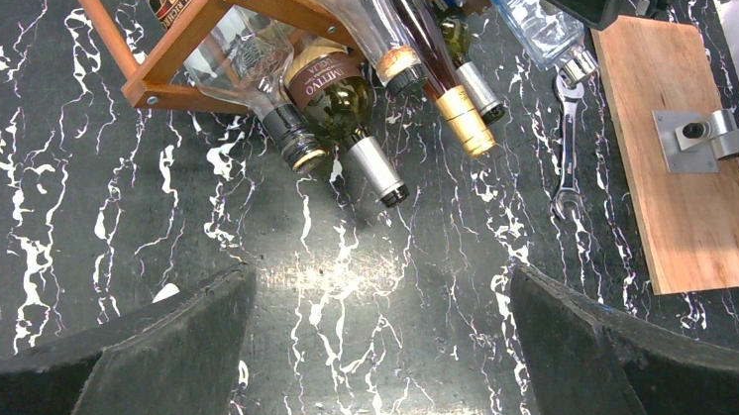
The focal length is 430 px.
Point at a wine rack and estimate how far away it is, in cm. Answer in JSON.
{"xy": [150, 91], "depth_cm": 29.2}
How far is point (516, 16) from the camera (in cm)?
43.5
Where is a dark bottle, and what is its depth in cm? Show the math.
Location: (330, 91)
Endpoints: (303, 51), (402, 200)
Apparent span = sqrt((402 - 303)^2 + (200 - 51)^2) = 179 px
Actual span ≈ 16.5 cm
Depth = focal length * actual span / apparent span = 430 * 16.5 / 179 = 39.6 cm
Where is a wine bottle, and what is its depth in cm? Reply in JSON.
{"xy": [447, 93], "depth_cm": 37.9}
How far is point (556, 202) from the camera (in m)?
0.564
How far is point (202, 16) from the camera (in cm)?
27.0
